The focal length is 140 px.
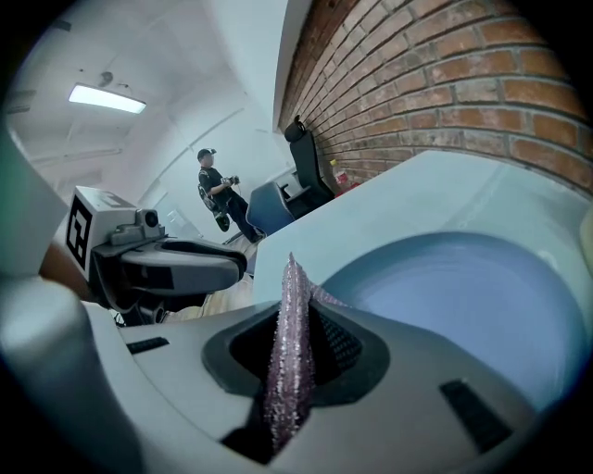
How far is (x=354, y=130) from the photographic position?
0.590 metres

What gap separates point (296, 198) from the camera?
1008mm

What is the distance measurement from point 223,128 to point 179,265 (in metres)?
3.014

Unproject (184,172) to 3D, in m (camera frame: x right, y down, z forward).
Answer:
(-2.246, -1.205, 2.198)

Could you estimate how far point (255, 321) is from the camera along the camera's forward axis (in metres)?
0.065

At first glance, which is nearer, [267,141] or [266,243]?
[266,243]

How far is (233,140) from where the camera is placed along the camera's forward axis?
215.3cm

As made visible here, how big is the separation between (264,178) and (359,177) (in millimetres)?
2140

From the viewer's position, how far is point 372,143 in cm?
53.4

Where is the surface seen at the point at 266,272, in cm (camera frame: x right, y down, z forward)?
(-5.7, 6.9, 24.1)

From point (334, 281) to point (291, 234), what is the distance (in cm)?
19.0

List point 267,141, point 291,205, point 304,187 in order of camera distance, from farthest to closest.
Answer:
point 267,141 → point 304,187 → point 291,205

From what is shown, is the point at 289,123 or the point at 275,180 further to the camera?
the point at 275,180

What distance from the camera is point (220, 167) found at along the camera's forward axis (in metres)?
2.317

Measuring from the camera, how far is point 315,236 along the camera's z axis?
0.256 metres

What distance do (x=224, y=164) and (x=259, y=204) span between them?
6.881ft

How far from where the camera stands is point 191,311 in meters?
1.668
